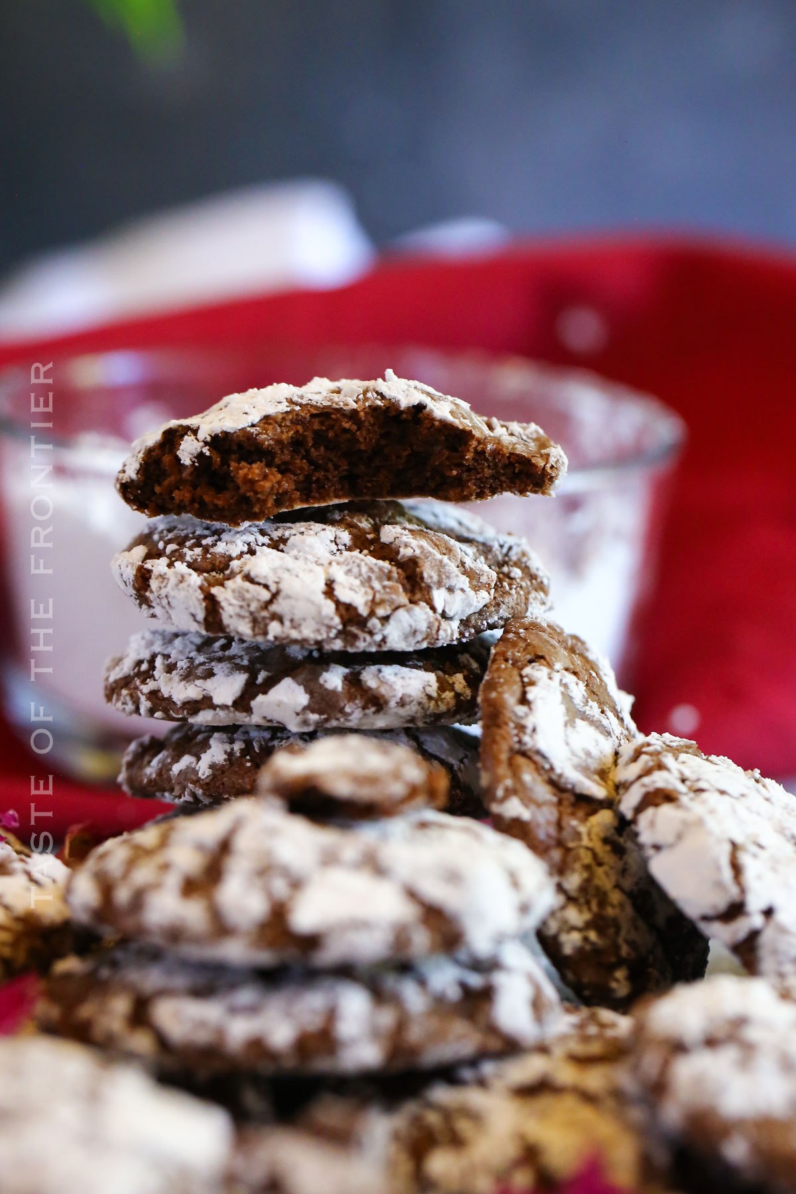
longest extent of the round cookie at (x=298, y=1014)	0.064 m.
